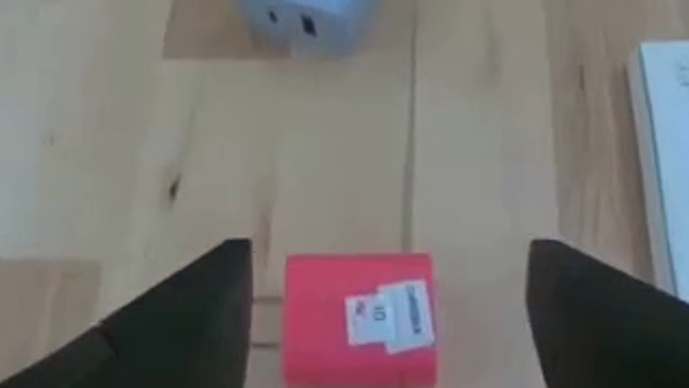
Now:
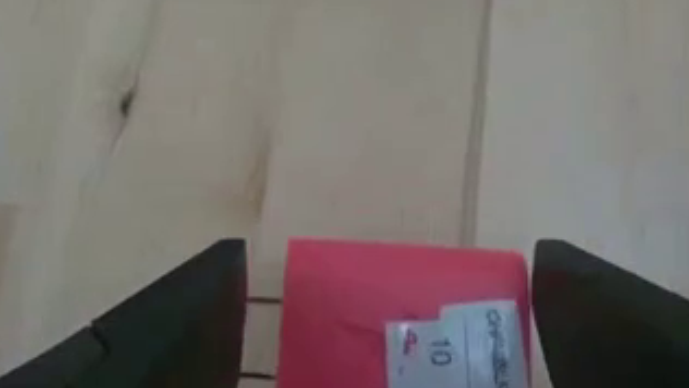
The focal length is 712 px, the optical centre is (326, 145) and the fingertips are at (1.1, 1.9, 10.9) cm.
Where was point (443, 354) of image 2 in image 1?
[380, 313]
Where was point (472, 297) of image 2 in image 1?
[397, 279]
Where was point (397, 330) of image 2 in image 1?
[352, 302]
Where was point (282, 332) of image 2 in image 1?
[283, 314]
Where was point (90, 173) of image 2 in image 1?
[151, 237]
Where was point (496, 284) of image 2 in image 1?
[413, 271]
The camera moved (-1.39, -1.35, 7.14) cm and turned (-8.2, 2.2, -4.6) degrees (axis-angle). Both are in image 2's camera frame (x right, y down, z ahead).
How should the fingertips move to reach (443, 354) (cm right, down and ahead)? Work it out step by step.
Match in image 1: (380, 313)
Lens distortion: small
With the camera's turn undone = (380, 313) rotated by (8.2, -2.2, 4.6) degrees = (342, 211)
Parallax in y = 211 - 354 = -143 px
Pixels from centre = 211 - 145 = 66 px
Depth = (focal length * move down - pixels from centre * move ahead) / parallax = (712 * (-1.35) - 66 * 7.14) / (-143) = (-961.2 - 471.24) / (-143) = -1432.44 / (-143) = 10.0 cm
Right of the camera = (x - centre x) * depth / focal length = (443 - 326) * 10.0 / 712 = 1.6 cm
Down from the camera = (y - centre y) * depth / focal length = (354 - 145) * 10.0 / 712 = 2.9 cm
Offset = (right, down, depth) - fingertips = (1.6, 2.9, 10.0) - (1.1, 1.9, 10.9) = (0.5, 1.0, -0.9) cm
Would the fingertips close on that exact spot? yes
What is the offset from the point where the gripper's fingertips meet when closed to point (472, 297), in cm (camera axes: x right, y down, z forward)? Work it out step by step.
Match in image 1: (397, 279)
Lens distortion: small
With the camera's turn undone = (397, 279) rotated by (8.2, -2.2, 4.6) degrees = (362, 179)
Parallax in y = 179 - 297 = -118 px
Pixels from centre = 179 - 145 = 34 px
Depth = (focal length * move down - pixels from centre * move ahead) / parallax = (712 * (-1.35) - 34 * 7.14) / (-118) = (-961.2 - 242.76) / (-118) = -1203.96 / (-118) = 10.2 cm
Right of the camera = (x - centre x) * depth / focal length = (472 - 326) * 10.2 / 712 = 2.1 cm
Down from the camera = (y - centre y) * depth / focal length = (297 - 145) * 10.2 / 712 = 2.2 cm
Offset = (right, down, depth) - fingertips = (2.1, 2.2, 10.2) - (1.1, 1.9, 10.9) = (1.0, 0.3, -0.7) cm
Would the fingertips close on that exact spot? yes
